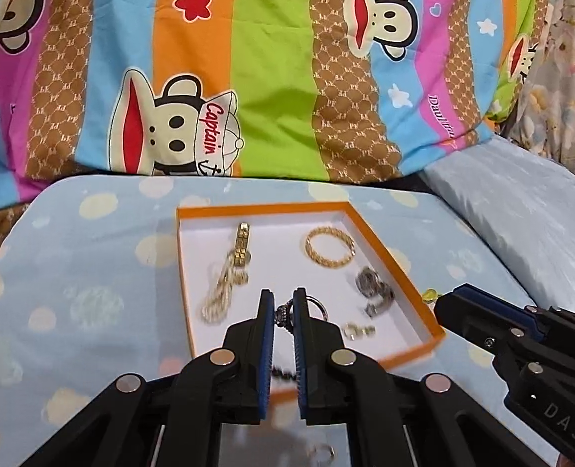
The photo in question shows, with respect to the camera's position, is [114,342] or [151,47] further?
[151,47]

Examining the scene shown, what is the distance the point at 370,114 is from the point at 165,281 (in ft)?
1.550

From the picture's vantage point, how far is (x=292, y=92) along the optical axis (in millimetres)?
475

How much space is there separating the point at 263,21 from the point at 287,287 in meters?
0.446

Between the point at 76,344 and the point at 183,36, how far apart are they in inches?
17.47

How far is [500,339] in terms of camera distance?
0.346ft

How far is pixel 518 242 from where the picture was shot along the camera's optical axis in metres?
0.383

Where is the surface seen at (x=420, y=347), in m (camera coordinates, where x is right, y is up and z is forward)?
(0.111, -0.097, 0.228)

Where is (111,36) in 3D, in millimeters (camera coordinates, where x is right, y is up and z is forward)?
(-264, 293, 332)

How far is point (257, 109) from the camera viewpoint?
1.553ft

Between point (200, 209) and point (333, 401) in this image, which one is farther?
point (200, 209)

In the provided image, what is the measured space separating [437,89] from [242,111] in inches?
19.42

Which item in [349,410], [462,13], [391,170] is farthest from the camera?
[462,13]

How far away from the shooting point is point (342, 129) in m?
0.529

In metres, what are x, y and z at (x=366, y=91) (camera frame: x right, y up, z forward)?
(0.152, 0.269, 0.526)

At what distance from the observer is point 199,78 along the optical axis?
1.390ft

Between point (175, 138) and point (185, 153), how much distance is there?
0.028 m

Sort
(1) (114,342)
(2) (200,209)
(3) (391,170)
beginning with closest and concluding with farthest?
(1) (114,342)
(2) (200,209)
(3) (391,170)

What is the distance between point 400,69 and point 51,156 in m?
0.697

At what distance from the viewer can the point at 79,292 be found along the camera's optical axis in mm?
231

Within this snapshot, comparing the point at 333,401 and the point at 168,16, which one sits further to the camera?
the point at 168,16

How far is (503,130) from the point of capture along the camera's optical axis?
2.998 feet

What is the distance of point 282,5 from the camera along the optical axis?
44.0 centimetres
